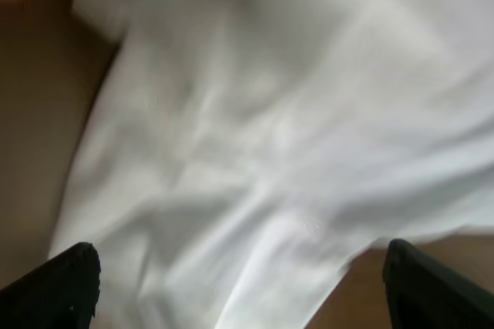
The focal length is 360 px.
1. so is the white fabric near <336, 110> left of the tool tip or what
A) No
B) Yes
A) No
2. how far do I still have to push forward to be even with the white fabric near <336, 110>
A) 26.6 centimetres
B) 53.6 centimetres
C) 107.8 centimetres
D) 13.2 centimetres
D) 13.2 centimetres
